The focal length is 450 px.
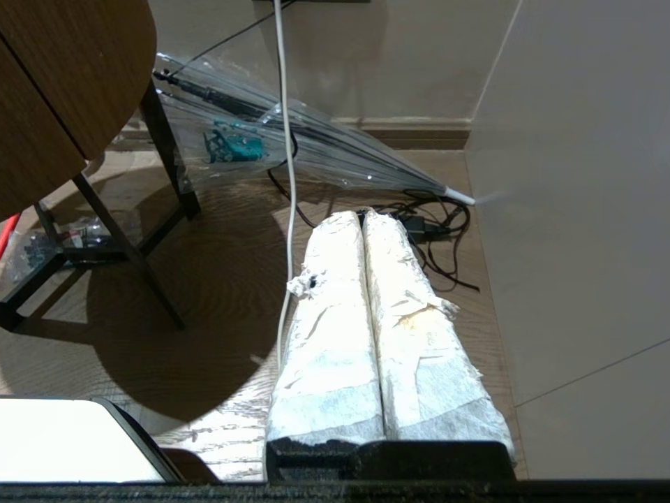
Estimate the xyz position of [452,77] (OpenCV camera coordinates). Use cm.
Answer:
(19.6, -29.1, 75.3)

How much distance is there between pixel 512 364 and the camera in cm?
63.7

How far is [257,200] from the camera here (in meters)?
0.900

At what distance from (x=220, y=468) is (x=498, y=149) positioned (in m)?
0.652

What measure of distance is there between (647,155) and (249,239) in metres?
0.642

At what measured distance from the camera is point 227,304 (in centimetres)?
78.1

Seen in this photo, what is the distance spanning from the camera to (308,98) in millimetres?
798

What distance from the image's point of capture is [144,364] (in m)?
0.713

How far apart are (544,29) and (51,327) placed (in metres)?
0.857

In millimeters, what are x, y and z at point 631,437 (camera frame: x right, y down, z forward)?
(255, 160, 385)

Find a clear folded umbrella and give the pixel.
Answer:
[306,147]

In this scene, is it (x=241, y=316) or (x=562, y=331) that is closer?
(x=562, y=331)

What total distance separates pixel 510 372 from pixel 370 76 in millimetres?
517

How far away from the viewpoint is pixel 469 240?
772 mm

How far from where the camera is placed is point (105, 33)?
0.322 meters

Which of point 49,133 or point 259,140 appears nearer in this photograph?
point 49,133

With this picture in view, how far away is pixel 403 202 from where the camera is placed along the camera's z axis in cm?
82.3

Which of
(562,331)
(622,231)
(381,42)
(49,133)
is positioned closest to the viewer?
(49,133)
